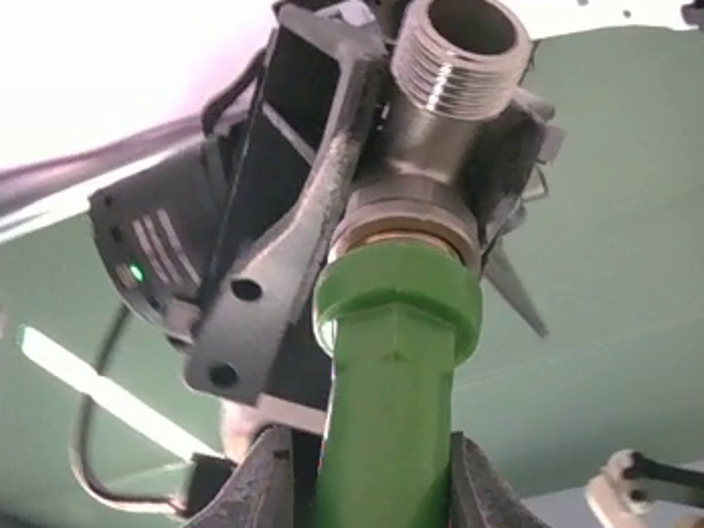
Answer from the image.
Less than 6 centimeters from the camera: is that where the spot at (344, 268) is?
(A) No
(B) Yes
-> (A)
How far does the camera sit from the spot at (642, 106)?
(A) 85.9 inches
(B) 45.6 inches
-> (B)
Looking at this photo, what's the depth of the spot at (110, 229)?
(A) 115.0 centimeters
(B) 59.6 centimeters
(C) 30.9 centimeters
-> (C)
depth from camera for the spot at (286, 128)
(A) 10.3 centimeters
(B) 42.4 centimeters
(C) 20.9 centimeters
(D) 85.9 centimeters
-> (C)
